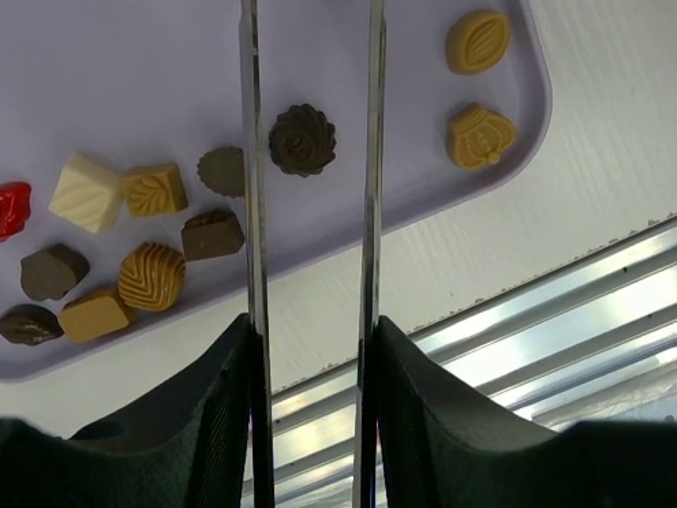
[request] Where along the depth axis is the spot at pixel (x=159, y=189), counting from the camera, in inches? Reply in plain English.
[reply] From the viewpoint of this photo, the spot at pixel (x=159, y=189) is 8.7in away.
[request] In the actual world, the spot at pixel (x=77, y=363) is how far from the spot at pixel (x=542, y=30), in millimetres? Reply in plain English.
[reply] The segment joining the spot at pixel (x=77, y=363) and the spot at pixel (x=542, y=30) has a length of 268mm.
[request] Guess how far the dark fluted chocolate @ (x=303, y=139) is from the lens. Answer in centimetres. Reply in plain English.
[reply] From the lens, the dark fluted chocolate @ (x=303, y=139) is about 21.3cm away.
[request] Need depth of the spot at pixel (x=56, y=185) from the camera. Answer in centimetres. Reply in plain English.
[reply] From the lens, the spot at pixel (x=56, y=185) is about 23.7cm away.
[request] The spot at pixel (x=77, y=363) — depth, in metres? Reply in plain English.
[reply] From the lens, the spot at pixel (x=77, y=363) is about 0.273m away.
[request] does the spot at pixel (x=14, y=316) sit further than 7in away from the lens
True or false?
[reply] True
